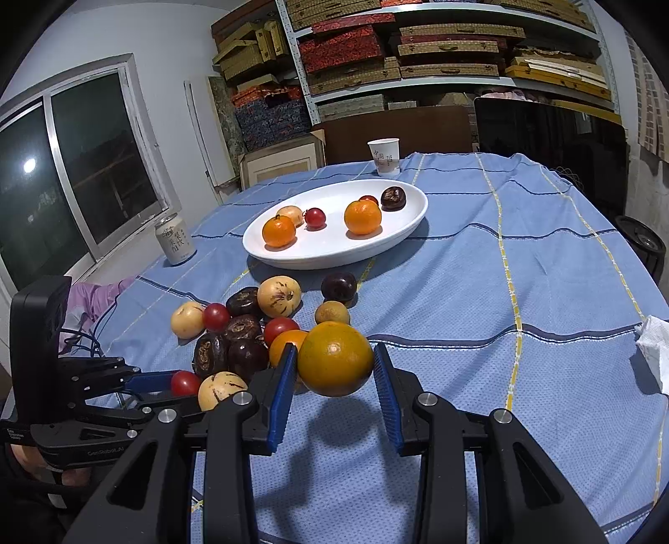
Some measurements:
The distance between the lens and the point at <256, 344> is seven inches.
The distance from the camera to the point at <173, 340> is ten inches.
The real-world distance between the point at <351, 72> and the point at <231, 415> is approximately sixty-one inches.
